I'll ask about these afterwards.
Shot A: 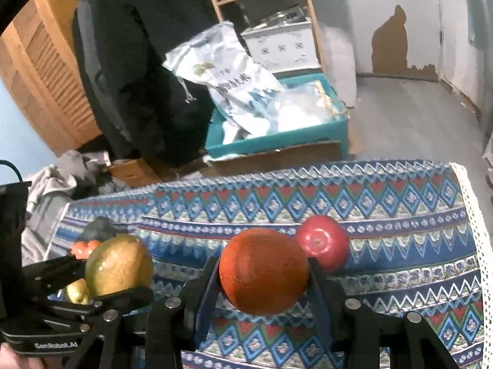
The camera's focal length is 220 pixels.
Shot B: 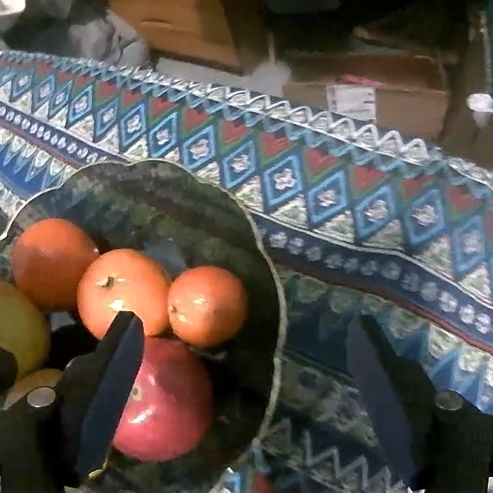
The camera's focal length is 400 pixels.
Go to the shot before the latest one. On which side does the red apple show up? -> right
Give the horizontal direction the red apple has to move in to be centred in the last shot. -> right
